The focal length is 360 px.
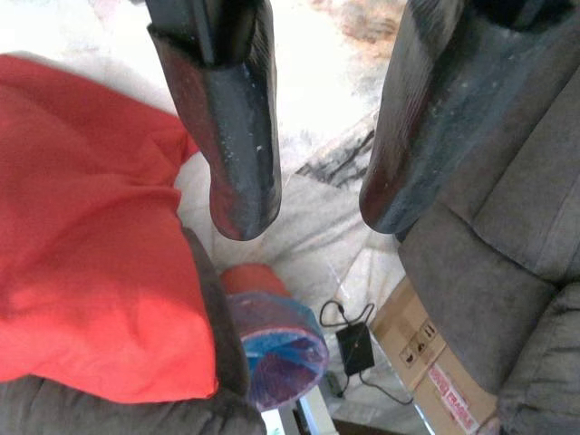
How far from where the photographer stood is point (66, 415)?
30.7cm

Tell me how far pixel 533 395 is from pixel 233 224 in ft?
2.12

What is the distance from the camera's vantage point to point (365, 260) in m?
1.01

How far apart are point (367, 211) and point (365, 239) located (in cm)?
89.4

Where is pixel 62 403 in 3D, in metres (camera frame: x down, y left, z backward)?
(0.160, 0.201, -0.310)

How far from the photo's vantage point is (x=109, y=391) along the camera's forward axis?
0.30 meters

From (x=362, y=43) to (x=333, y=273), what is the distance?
0.58 meters

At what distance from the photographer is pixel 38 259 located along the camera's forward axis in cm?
26.6

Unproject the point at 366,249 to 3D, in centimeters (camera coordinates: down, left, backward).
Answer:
(7.7, -20.5, -99.2)

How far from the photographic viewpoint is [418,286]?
815 mm

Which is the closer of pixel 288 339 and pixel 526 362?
pixel 526 362

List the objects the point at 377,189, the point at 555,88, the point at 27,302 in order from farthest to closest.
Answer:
the point at 555,88 > the point at 27,302 > the point at 377,189

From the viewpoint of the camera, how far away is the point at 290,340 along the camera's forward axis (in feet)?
2.36

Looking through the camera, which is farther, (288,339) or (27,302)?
(288,339)

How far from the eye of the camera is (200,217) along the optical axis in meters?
0.81

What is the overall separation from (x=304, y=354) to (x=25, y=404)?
55.9 cm

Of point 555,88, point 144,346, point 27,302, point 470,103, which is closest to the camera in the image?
point 470,103

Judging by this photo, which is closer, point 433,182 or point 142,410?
point 433,182

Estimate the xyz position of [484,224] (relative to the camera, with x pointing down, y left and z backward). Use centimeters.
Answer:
(0.5, -37.5, -69.5)

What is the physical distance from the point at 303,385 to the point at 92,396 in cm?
57.4

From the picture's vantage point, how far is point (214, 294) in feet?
1.86

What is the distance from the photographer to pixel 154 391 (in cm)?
30.4

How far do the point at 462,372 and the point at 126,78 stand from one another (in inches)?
38.17
